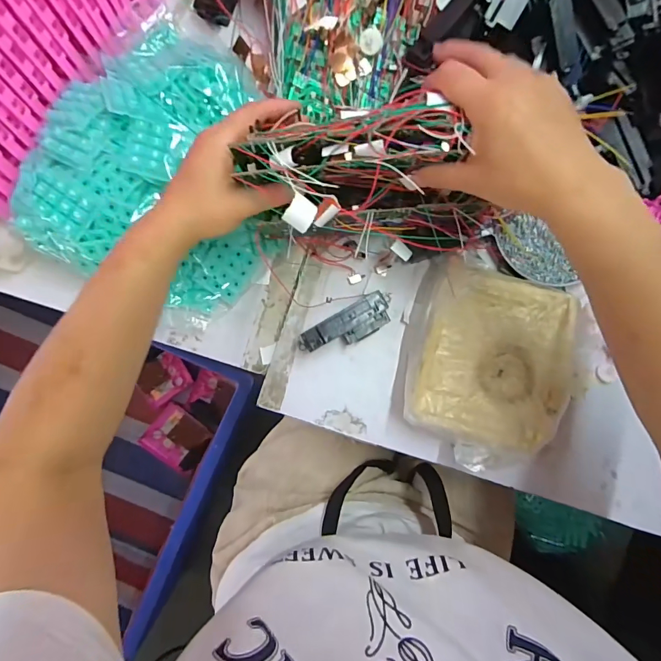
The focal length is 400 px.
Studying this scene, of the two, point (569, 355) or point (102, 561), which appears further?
point (569, 355)

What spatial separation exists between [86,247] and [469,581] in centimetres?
42.8

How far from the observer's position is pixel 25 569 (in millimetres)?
262

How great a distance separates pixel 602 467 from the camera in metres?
0.46

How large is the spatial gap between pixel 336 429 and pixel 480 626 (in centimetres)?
22.4

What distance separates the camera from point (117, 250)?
314 mm

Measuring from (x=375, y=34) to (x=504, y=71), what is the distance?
19.9 cm

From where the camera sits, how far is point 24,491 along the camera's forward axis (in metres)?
0.27

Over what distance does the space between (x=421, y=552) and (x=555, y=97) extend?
1.139 feet

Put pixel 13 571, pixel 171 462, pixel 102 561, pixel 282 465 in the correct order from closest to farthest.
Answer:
pixel 13 571, pixel 102 561, pixel 282 465, pixel 171 462

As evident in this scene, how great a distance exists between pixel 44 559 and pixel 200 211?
0.27 meters

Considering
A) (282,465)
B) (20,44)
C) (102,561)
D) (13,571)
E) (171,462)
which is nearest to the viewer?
(13,571)

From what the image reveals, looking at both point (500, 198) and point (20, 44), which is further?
point (20, 44)

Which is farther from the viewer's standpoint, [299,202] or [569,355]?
[569,355]

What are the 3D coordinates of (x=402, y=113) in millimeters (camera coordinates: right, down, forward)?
(52, -157, 292)

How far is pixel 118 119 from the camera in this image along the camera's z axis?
395mm

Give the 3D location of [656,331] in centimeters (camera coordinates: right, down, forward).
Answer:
(21.2, 0.1, 26.3)

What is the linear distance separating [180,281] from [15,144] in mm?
194

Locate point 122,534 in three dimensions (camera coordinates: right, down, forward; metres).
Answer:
(-0.541, 0.528, 1.047)

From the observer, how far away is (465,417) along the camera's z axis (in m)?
0.42

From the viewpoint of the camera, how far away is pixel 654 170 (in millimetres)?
434

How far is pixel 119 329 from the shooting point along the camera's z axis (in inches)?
12.62

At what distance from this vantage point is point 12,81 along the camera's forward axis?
14.07 inches
